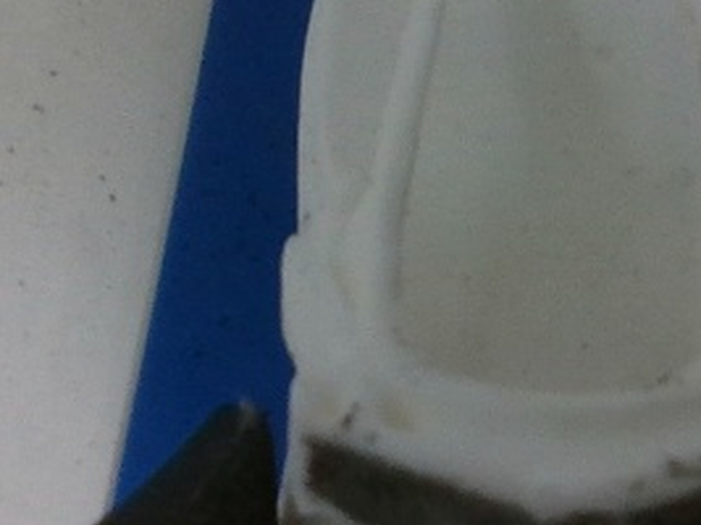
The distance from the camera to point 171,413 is 17.6cm.
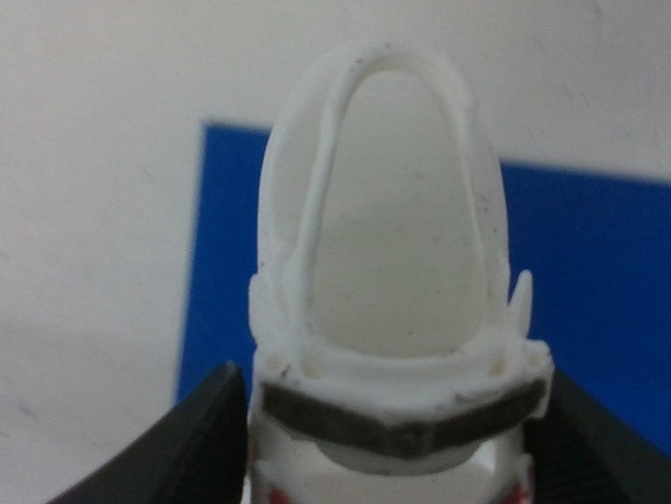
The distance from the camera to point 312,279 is 11.8cm.
